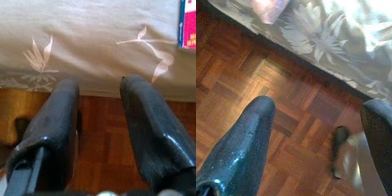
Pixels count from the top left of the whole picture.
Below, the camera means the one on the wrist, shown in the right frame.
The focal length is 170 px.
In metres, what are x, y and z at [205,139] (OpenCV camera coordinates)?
(-0.355, 0.166, 0.683)

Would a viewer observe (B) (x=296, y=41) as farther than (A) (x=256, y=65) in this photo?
No

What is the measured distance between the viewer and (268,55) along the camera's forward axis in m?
0.682

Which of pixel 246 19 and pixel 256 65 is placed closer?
pixel 246 19

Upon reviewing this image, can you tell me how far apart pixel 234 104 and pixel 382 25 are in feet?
1.955

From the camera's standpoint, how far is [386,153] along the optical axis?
0.236ft

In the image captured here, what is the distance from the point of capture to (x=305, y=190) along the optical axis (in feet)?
2.167

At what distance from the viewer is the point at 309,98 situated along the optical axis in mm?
668

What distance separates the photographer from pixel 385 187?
0.241ft

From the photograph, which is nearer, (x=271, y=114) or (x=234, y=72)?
(x=271, y=114)

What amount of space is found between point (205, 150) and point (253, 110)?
2.351 ft

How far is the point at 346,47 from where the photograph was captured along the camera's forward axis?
12.04 inches

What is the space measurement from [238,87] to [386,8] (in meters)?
0.586

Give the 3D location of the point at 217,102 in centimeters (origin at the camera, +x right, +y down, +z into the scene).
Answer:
(-31.0, 1.9, 68.8)

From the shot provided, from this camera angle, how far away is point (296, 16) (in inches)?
12.10

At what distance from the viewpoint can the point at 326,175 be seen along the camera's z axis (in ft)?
2.158

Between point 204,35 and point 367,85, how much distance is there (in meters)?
0.667
